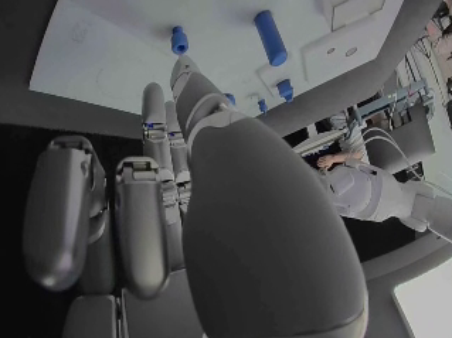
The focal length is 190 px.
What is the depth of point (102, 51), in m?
0.135
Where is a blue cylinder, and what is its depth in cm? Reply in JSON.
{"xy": [272, 40], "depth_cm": 13.6}
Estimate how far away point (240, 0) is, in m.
0.138
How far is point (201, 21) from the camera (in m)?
0.148
